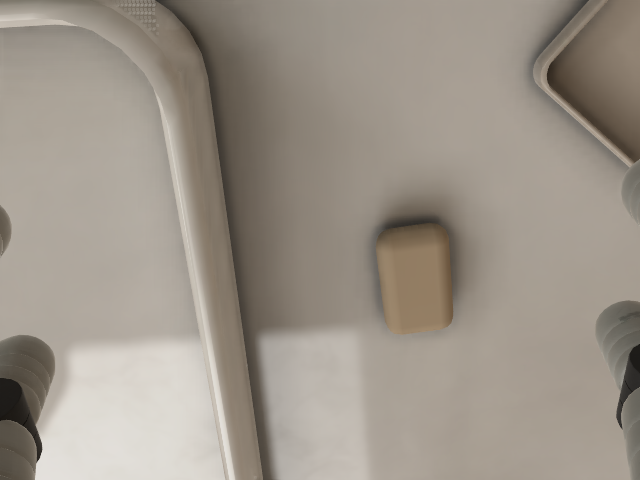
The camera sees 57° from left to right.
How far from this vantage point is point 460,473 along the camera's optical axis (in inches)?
18.43

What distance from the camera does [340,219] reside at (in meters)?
0.367

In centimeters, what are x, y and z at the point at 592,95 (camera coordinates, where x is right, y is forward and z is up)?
(15.4, 33.3, 8.2)

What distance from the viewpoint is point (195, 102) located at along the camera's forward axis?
29.0cm

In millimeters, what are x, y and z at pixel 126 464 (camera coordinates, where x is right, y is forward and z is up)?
(-150, 457, -174)

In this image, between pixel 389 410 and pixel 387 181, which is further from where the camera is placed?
pixel 389 410

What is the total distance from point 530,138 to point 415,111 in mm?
71

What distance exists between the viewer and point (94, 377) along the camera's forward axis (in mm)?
419

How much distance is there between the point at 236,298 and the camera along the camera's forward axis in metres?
0.384

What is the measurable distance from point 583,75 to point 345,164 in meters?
0.141

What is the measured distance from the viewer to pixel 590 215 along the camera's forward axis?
36.9 cm

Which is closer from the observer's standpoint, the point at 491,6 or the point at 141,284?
the point at 491,6

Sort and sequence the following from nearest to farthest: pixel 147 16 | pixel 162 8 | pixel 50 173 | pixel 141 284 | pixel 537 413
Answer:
pixel 147 16 < pixel 162 8 < pixel 50 173 < pixel 141 284 < pixel 537 413

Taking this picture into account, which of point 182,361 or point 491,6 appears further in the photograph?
point 182,361

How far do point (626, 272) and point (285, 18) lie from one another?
271mm

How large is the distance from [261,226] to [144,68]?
0.447 feet

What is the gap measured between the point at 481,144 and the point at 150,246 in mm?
213

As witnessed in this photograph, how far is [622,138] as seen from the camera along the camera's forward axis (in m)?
0.344

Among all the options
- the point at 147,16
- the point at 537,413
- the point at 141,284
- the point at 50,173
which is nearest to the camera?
the point at 147,16

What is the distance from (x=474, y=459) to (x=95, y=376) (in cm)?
29.4

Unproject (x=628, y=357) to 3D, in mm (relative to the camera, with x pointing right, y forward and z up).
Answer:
(64, 122, -24)

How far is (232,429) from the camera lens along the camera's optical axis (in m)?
0.352

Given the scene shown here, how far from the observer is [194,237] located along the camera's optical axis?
0.963 ft
